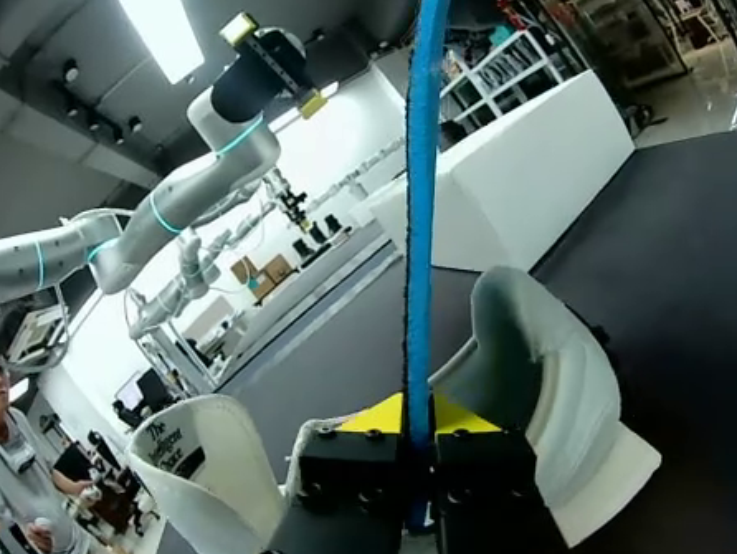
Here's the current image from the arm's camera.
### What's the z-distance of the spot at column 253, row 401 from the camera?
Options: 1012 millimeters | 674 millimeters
674 millimeters

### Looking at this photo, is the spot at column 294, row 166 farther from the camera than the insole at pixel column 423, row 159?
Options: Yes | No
Yes

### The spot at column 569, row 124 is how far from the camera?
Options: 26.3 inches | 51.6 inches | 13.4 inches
13.4 inches

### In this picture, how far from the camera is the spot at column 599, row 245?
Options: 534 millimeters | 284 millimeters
284 millimeters

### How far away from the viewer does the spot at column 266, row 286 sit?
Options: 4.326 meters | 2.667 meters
4.326 meters

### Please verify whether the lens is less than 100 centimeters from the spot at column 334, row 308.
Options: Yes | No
Yes

